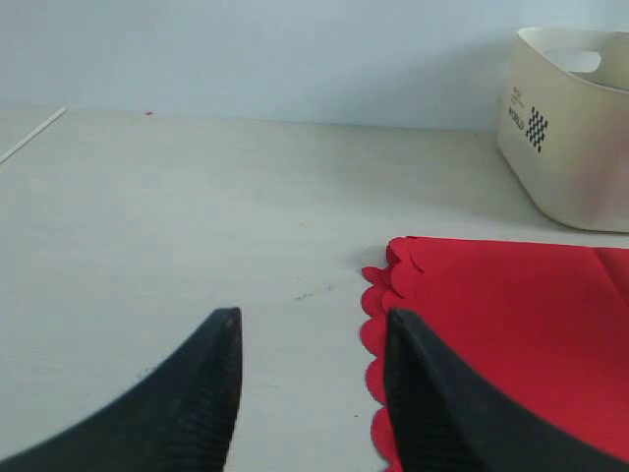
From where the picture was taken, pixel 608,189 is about 44.8 cm away.
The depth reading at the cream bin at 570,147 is 45.4 cm.
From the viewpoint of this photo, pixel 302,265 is 42.4 cm away.
